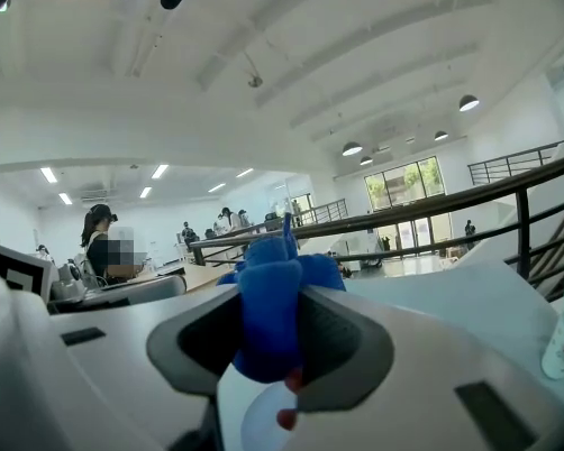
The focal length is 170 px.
How far is the surface at x=136, y=71 from me, looking through this camera? Tell me briefly.
Roughly 123 cm.
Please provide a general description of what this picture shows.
A wide-angle view from a gripper shows its dark jaws above a pale tabletop in a large white indoor space with railings, ceiling lights, tall windows and several people in the background.
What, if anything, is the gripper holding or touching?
The gripper is holding a soft, bright blue item that resembles bunched cloth.
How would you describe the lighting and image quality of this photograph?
Brightly lit, wide-angle and slightly soft, with one pixelated patch.
The surface at x=172, y=97 and the blue cloth @ x=267, y=307: which one is nearer to the camera? Tell me briefly.
The blue cloth @ x=267, y=307 is nearer the lens.
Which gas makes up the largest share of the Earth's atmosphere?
Nitrogen makes up the largest share of the Earth's atmosphere.
Depth to the surface at x=154, y=110, please. Tell me briefly.
172 cm or so.
Work out how far the surface at x=173, y=82 is from the camera's viewpoint. Tell me briefly.
I'd say 179 cm.
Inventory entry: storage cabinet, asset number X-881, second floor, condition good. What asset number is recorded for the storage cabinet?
The recorded asset number is X-881.
